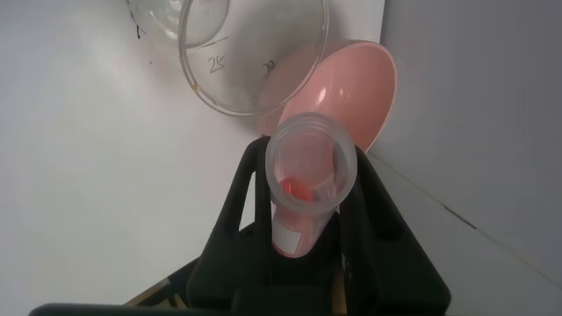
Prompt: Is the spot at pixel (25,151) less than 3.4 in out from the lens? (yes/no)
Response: No.

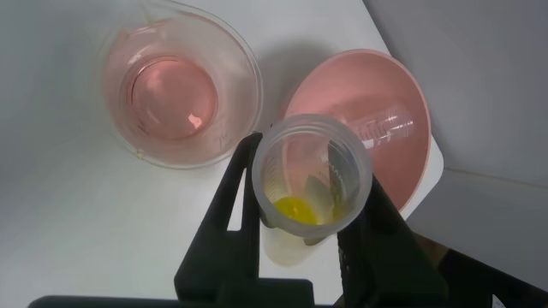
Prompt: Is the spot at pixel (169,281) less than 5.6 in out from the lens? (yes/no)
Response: No.

